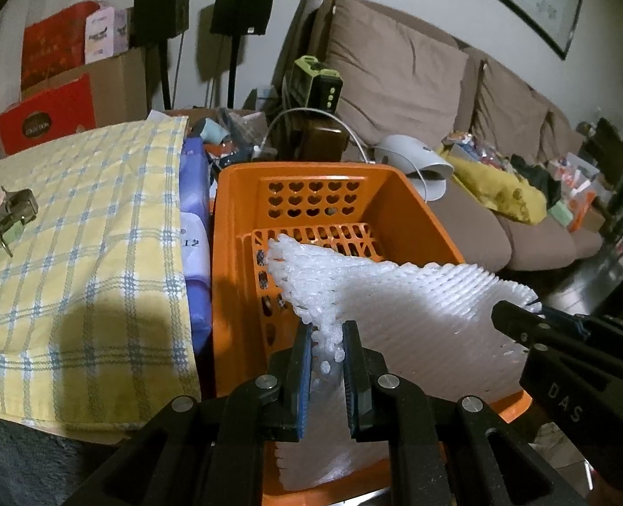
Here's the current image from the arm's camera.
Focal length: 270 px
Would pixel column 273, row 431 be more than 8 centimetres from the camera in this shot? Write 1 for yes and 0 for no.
0
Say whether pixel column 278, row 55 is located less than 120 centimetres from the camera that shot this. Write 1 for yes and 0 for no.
1
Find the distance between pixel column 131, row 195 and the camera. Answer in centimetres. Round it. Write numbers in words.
twenty centimetres
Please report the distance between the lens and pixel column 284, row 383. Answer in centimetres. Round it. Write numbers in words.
eight centimetres
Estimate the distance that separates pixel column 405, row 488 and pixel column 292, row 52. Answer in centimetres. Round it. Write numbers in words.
one hundred thirteen centimetres
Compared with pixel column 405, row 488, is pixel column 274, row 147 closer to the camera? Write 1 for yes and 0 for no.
0
